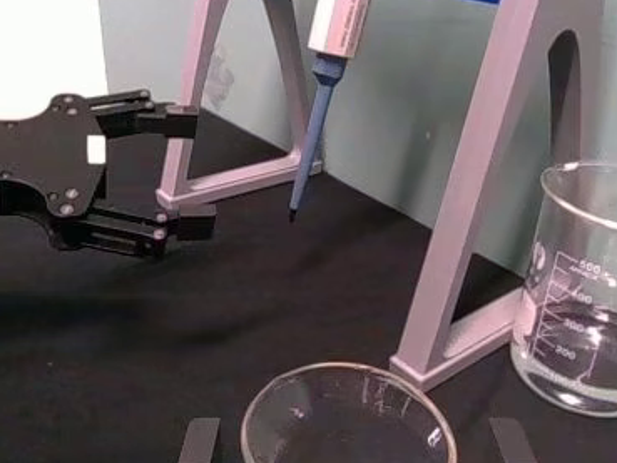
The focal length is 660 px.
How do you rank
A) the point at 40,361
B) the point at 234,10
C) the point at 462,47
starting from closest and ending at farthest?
1. the point at 40,361
2. the point at 462,47
3. the point at 234,10

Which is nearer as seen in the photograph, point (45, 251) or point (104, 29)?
point (45, 251)

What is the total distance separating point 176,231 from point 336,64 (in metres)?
0.141

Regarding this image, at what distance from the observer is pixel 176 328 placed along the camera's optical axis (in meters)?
0.413

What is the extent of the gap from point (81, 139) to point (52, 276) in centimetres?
16.4

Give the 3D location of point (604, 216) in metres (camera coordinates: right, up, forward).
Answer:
(0.173, 0.009, 0.379)

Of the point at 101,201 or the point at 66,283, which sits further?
the point at 66,283

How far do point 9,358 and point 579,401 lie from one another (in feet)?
1.053

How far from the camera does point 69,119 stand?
1.103ft

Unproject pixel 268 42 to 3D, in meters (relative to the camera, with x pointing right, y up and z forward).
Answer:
(-0.041, 0.196, 0.683)

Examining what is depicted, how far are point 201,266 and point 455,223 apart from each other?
209 millimetres

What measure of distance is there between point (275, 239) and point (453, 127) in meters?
0.165

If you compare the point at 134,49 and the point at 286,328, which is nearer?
the point at 286,328

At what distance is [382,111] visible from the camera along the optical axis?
0.569 metres

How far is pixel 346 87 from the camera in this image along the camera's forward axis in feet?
1.956

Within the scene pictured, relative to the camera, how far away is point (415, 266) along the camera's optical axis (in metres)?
0.494

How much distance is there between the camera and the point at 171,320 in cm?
42.1

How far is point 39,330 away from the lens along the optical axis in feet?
1.331

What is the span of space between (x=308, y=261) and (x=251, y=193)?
13.1cm

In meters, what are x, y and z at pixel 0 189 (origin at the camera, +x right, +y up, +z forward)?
(-0.143, 0.019, 0.307)

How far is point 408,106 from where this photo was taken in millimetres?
542

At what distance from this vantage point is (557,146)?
38.7cm

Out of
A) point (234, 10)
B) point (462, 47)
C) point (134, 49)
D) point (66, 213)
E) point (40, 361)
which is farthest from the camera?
point (134, 49)
